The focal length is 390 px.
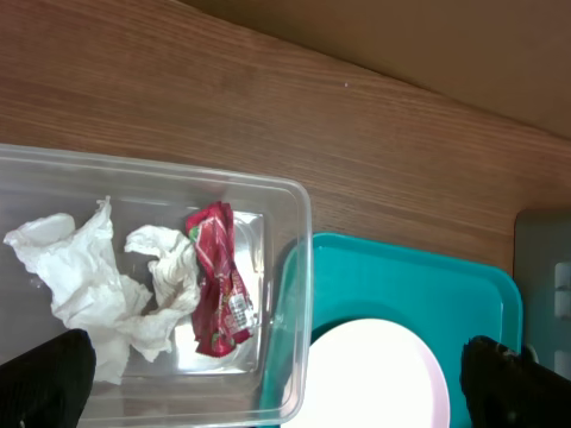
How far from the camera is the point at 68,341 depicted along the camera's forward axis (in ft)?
0.277

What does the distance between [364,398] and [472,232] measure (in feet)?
0.800

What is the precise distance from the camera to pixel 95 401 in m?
0.318

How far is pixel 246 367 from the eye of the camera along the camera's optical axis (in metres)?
0.378

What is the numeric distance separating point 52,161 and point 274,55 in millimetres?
273

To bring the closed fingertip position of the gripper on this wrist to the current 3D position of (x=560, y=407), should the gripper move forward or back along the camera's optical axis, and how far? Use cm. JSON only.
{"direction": "back", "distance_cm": 3.1}

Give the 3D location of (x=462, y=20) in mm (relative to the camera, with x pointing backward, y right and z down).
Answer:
(-373, 171, -187)

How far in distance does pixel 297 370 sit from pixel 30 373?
0.248 meters

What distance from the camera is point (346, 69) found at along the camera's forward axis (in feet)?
1.542

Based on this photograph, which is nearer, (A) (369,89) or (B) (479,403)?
(B) (479,403)

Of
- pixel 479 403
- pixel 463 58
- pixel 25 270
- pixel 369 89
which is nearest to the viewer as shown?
pixel 479 403

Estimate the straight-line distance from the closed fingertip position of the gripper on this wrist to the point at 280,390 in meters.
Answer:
0.297

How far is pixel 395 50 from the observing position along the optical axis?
435 mm

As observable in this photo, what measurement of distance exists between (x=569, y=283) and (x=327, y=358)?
0.282 meters

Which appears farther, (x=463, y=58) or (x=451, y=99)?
(x=451, y=99)

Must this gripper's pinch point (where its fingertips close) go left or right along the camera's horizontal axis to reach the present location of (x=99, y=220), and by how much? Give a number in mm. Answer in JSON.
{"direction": "left", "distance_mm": 150}

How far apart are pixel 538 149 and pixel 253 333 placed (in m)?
0.468

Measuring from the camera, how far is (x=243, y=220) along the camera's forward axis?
15.58 inches

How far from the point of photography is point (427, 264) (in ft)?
1.490

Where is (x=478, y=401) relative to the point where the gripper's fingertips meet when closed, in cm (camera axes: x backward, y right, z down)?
(0.6, 4.7, 0.9)

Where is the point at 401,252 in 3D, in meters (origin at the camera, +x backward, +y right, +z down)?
(-0.440, 0.132, 0.044)

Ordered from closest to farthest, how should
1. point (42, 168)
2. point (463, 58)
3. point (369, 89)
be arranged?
point (42, 168), point (463, 58), point (369, 89)

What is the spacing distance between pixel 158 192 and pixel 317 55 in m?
0.255

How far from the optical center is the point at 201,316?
34.3 centimetres

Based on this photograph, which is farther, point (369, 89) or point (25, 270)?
point (369, 89)

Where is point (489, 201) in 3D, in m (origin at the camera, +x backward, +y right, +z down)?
(-0.503, 0.265, -0.016)

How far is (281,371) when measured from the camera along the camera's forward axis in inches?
14.49
